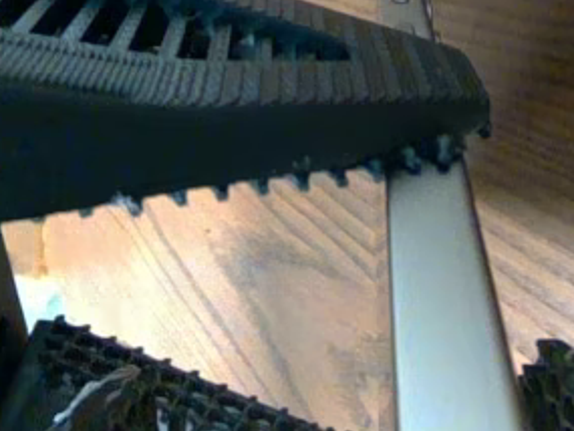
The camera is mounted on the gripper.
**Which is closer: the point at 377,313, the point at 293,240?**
The point at 377,313.

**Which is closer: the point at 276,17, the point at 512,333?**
The point at 276,17.

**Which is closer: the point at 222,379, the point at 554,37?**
The point at 554,37.

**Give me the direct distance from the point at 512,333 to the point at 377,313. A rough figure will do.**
Approx. 0.06 metres.

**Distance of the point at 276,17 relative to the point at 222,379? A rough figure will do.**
Approx. 0.29 metres.

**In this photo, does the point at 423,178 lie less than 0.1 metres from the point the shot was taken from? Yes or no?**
Yes.

